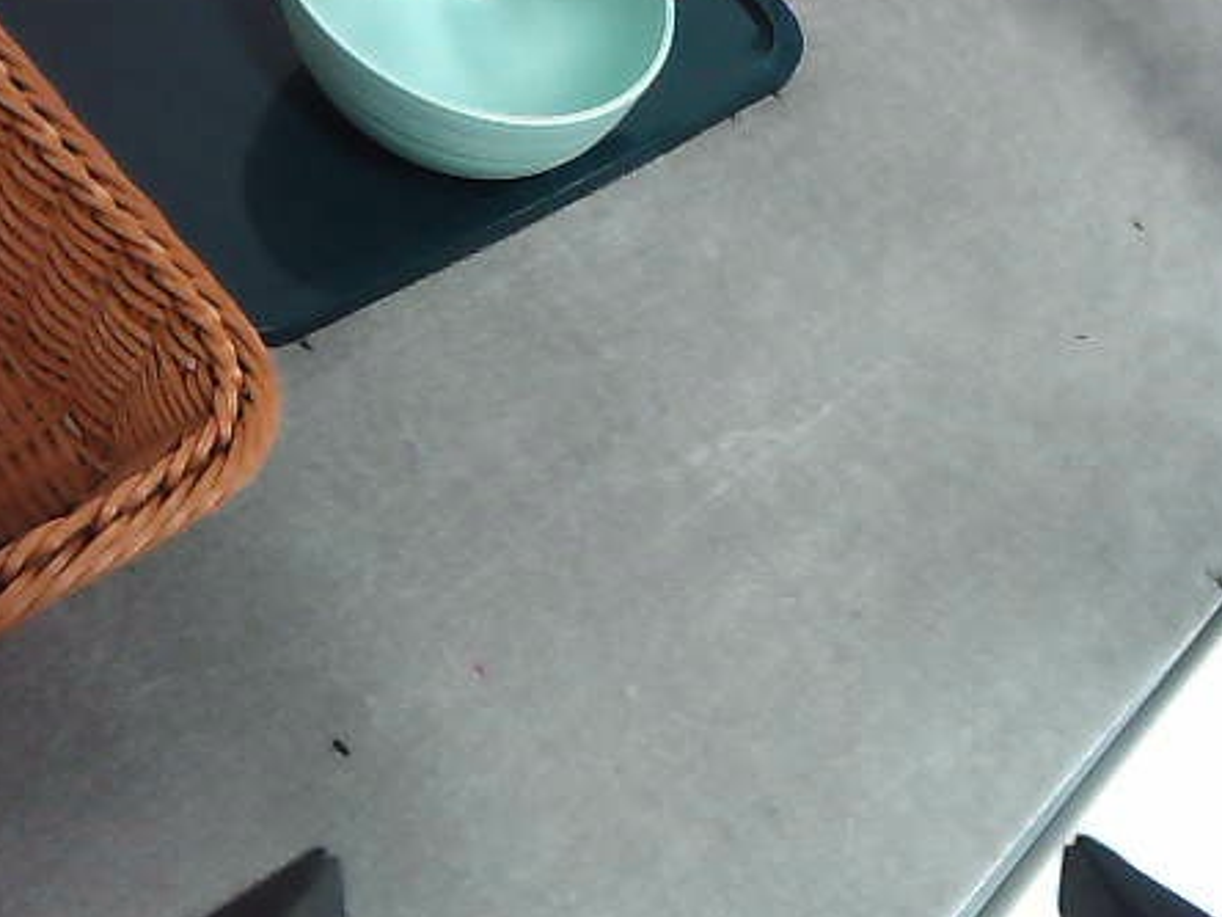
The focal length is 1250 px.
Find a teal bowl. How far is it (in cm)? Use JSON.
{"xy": [485, 45], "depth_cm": 43.4}
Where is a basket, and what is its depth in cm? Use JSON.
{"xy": [70, 384], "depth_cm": 32.3}
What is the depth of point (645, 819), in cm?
35.2
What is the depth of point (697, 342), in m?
0.423
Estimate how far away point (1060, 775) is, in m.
0.407
